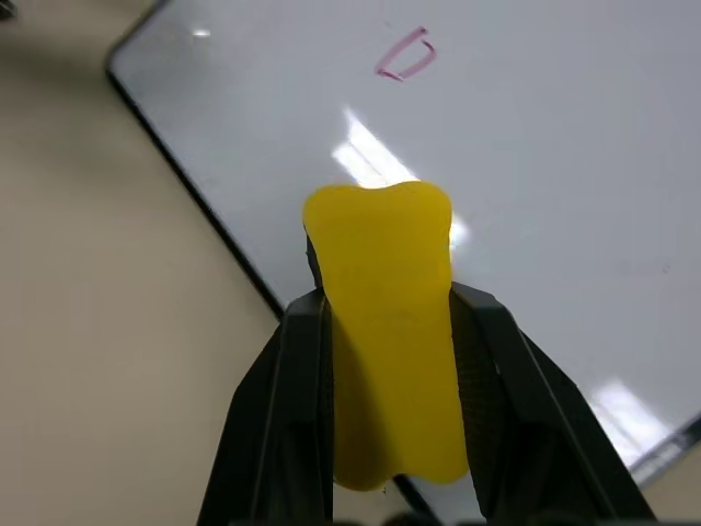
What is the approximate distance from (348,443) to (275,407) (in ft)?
0.109

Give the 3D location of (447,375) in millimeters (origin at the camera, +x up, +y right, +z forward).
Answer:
(-24, 21, 91)

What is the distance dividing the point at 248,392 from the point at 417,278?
45mm

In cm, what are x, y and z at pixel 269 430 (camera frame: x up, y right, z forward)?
(-2.4, -1.1, 6.1)

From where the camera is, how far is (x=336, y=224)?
0.099 meters

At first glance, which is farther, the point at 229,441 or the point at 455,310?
the point at 455,310

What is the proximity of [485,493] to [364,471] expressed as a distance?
0.026 m

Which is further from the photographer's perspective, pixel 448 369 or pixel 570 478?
pixel 448 369

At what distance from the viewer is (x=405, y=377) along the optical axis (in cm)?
9.0

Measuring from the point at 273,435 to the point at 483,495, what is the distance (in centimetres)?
4.0

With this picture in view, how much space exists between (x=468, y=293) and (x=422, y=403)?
0.083 feet

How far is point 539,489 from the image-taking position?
0.064 metres

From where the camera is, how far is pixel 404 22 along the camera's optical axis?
176mm

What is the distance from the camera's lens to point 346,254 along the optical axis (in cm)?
9.7

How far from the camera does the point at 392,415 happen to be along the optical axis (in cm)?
8.9

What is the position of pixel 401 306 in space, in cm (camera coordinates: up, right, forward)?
(-0.9, 1.2, 9.4)

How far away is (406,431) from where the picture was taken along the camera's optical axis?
88 mm

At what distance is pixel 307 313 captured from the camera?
0.083 metres

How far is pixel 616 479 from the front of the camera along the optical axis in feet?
0.182
